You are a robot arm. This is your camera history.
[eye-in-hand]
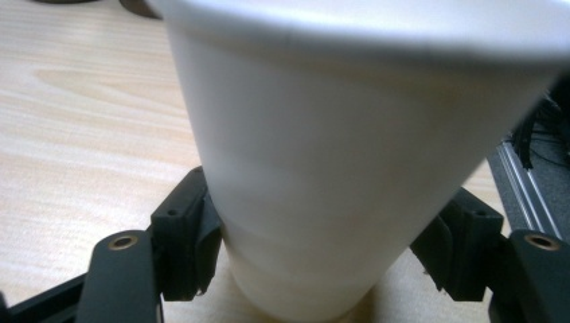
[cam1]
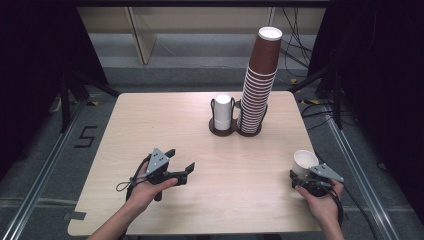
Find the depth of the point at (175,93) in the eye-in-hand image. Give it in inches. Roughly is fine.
7 in
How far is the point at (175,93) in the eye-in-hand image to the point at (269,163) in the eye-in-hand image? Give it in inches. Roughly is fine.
6 in
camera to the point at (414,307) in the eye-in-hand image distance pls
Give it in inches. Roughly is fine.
4 in
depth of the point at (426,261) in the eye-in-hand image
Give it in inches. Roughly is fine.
3 in
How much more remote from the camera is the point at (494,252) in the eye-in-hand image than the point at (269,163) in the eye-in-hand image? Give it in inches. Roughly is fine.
1 in
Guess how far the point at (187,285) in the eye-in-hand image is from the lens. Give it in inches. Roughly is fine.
3 in
